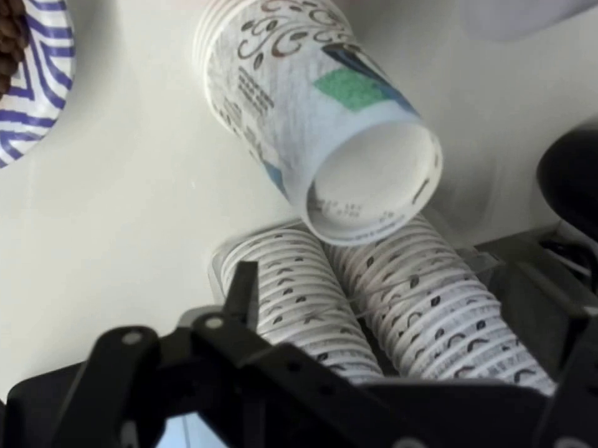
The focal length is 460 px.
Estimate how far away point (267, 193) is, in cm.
34.6
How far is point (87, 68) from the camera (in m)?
0.243
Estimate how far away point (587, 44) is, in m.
0.358
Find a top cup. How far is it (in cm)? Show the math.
Location: (303, 95)
Edge pixels: (252, 154), (372, 62)
Span in the image = sqrt((372 - 252)^2 + (154 - 62)^2) = 151 px
Physical span: about 6.3 cm
Depth = focal length * physical span / span in the image = 460 * 6.3 / 151 = 19.2 cm
